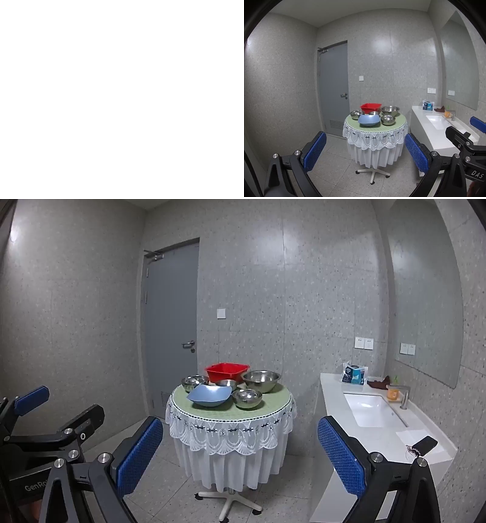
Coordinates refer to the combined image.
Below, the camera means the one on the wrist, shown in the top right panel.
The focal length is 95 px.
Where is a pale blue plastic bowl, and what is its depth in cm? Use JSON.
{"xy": [369, 120], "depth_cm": 73.9}
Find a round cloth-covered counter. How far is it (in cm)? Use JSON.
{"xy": [375, 126], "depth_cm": 73.3}
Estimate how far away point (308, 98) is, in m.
1.785
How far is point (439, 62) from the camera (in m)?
1.119
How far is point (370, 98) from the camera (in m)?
1.644
